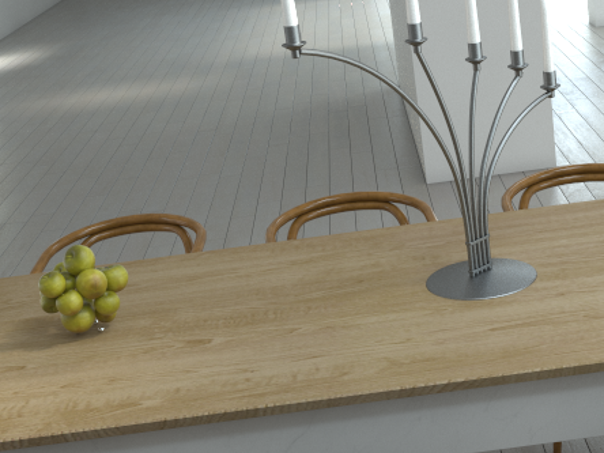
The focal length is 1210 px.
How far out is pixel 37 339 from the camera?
290cm

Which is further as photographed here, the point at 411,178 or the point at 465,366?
the point at 411,178

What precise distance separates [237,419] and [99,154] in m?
6.01

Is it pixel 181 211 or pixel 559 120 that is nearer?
pixel 181 211

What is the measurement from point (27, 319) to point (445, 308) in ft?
3.47

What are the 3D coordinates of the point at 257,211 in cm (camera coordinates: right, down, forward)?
(-23, -8, 643)

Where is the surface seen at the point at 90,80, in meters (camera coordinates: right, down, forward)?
(-1.87, -1.29, 11.00)

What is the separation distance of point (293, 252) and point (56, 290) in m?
0.70

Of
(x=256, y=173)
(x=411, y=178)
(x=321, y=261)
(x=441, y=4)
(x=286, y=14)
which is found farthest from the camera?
(x=256, y=173)

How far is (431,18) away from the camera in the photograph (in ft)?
20.3

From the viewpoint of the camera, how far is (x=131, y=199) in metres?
7.02

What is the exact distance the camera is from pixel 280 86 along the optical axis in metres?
9.58

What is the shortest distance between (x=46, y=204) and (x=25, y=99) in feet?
11.8

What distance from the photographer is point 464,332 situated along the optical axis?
2560 millimetres

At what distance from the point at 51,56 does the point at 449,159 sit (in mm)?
10561

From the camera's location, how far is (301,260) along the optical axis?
3.16m

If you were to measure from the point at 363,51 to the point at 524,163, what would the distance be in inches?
172

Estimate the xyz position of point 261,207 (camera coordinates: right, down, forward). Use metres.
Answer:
(-0.21, -0.10, 6.49)

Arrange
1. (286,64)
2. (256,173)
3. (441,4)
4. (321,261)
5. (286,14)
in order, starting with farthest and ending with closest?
(286,64) → (256,173) → (441,4) → (321,261) → (286,14)

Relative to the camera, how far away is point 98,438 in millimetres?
2442

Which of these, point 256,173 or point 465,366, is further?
point 256,173

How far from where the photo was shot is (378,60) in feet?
33.0

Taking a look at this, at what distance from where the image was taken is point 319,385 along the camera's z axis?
2.42 m
